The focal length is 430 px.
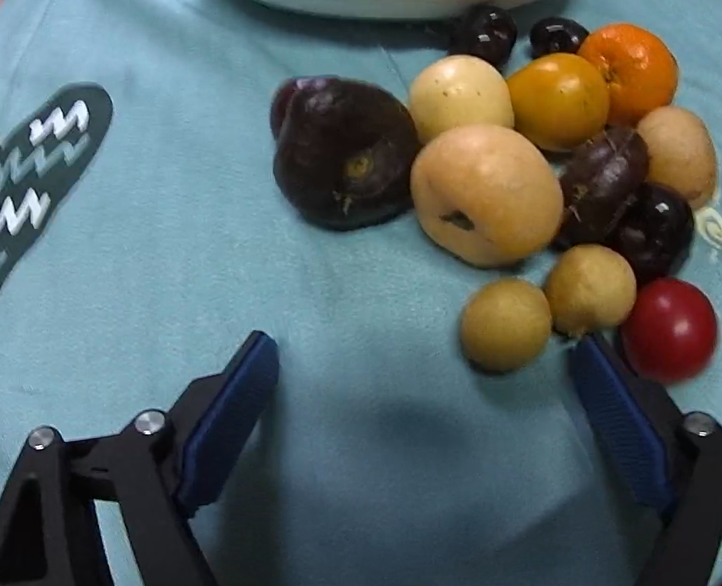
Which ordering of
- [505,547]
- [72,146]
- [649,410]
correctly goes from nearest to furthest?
[649,410] < [505,547] < [72,146]

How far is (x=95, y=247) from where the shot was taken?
0.445 ft

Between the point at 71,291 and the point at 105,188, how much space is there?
4.3 centimetres

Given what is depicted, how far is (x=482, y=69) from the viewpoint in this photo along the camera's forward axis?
12.2 centimetres

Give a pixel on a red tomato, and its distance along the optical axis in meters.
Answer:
(669, 327), 0.095 meters

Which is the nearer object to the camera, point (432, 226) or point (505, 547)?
point (505, 547)

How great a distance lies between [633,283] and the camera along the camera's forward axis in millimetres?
106

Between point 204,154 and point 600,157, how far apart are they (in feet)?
0.453

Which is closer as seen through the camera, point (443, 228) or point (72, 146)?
point (443, 228)

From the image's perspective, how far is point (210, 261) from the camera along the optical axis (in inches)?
5.23

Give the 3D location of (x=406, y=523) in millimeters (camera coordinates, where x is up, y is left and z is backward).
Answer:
(-62, -10, -102)

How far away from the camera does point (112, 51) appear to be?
0.180 meters

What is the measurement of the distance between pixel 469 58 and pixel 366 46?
6.7 centimetres

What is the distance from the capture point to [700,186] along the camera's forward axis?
111 mm

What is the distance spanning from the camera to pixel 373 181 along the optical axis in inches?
4.79

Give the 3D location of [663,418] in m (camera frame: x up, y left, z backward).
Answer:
(-0.028, -0.059, -0.069)

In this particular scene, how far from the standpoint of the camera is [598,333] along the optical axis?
100 millimetres

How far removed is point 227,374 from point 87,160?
0.414 feet
